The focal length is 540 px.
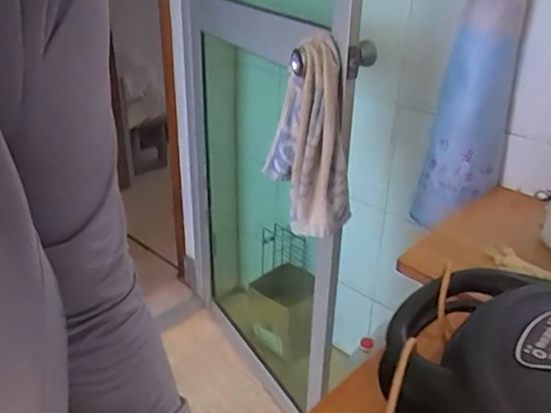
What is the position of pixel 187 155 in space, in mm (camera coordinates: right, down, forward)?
(-279, -162, 1715)

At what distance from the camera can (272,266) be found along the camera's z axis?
1.634 meters

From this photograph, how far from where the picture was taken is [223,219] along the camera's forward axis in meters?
1.686

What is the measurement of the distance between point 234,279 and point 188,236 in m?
0.241

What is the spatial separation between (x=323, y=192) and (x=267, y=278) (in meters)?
0.700

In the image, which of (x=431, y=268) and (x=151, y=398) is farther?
(x=431, y=268)

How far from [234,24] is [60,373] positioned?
3.610 ft

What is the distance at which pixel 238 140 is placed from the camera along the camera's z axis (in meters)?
1.650

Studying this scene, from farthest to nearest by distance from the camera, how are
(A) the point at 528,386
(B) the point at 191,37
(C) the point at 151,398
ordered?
(B) the point at 191,37, (A) the point at 528,386, (C) the point at 151,398

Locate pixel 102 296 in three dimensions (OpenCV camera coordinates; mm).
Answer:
(-112, 59, 350)

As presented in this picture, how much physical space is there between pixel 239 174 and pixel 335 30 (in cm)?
80.4

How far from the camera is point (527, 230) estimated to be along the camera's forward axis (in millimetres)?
1071

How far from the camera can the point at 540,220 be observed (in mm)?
1023

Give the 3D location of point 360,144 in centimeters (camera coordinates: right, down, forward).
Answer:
(21.4, -15.6, 136.2)

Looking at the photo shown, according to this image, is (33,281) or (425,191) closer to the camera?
(33,281)

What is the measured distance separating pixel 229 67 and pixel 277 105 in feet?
0.920

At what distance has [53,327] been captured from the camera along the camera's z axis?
0.257 m

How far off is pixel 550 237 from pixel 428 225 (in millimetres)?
246

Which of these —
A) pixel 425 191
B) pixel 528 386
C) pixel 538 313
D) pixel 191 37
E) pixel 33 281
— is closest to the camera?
pixel 33 281

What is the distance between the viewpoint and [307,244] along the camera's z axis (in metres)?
1.456

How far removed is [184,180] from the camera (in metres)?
1.771

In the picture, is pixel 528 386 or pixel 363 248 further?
pixel 363 248

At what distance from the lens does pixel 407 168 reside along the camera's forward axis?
120.5 centimetres
